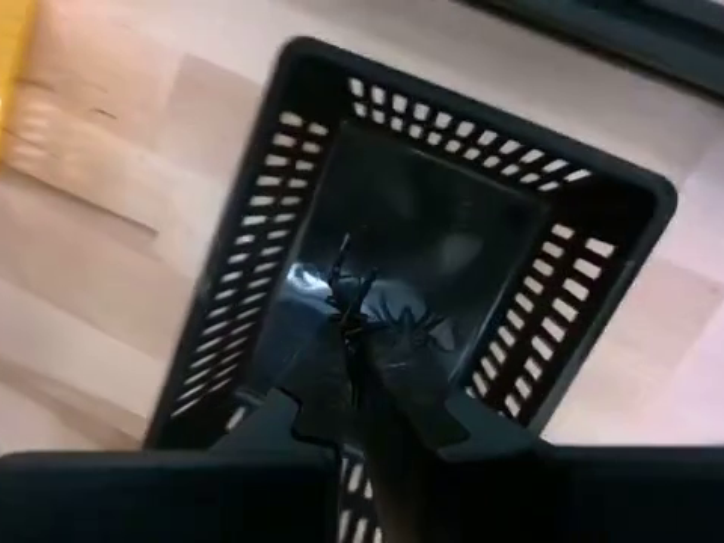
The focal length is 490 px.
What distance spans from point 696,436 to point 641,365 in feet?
0.11

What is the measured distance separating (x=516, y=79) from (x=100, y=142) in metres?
0.17

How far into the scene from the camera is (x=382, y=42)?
0.18m

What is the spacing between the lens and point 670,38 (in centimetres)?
15.8

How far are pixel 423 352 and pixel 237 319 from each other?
0.07 m

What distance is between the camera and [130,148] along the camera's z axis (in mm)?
201

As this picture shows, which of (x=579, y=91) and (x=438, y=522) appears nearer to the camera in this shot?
(x=438, y=522)

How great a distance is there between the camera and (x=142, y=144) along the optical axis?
200 mm

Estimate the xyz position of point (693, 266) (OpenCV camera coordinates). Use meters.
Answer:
(0.117, -0.002, 0.187)

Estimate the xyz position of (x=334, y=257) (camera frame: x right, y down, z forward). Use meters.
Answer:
(-0.012, -0.006, 0.198)

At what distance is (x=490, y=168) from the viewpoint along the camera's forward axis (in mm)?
176

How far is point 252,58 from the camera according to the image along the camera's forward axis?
0.617 feet

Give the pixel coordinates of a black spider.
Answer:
[377, 320]

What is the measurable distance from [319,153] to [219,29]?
0.07 meters

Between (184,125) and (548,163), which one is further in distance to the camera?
(184,125)

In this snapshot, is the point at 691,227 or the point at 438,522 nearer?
the point at 438,522

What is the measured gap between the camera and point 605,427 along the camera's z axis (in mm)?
202

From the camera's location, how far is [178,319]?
0.21 metres
